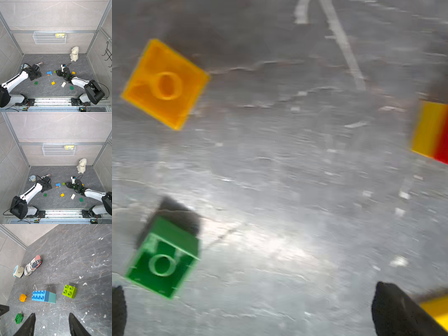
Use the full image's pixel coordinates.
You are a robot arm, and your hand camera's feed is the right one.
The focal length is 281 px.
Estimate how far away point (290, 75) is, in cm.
17.2
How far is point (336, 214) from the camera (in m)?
0.196
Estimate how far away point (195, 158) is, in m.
0.175
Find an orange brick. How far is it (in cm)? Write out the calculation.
Position in the image: (164, 83)
Edge pixels: (148, 114), (182, 56)
Apparent span = √((182 − 148)² + (114 − 56)²) = 67 px
True span ≈ 3.2 cm
Depth = focal length × true span / apparent span = 281 × 3.2 / 67 = 13.4 cm
